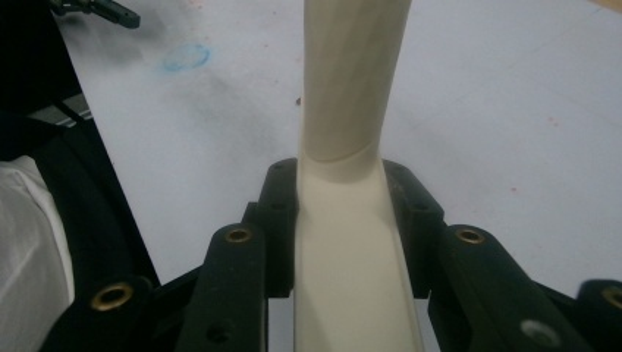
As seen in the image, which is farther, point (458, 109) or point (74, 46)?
point (74, 46)

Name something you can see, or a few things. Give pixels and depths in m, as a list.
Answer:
- cream brush [352,88]: 0.080 m

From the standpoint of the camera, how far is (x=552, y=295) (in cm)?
6.4

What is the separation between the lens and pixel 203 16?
0.380 m

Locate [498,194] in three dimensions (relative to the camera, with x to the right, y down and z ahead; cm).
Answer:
(13.5, 1.3, 22.8)

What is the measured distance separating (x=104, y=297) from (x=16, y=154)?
0.412 metres

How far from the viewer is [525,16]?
1.118 ft

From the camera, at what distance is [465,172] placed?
0.785 ft

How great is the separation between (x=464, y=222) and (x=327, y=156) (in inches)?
6.33

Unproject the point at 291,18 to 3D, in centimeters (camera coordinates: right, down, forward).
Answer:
(-2.2, -18.1, 36.6)

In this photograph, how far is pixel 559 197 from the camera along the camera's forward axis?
22.4 cm

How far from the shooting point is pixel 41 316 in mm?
215

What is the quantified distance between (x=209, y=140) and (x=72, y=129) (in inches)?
8.39

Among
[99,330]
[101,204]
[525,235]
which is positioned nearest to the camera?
[99,330]

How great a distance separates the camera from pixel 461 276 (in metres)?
0.061

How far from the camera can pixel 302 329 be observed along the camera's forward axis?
6.8cm

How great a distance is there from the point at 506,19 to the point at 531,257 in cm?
27.0

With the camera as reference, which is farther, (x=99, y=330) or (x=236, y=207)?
(x=236, y=207)
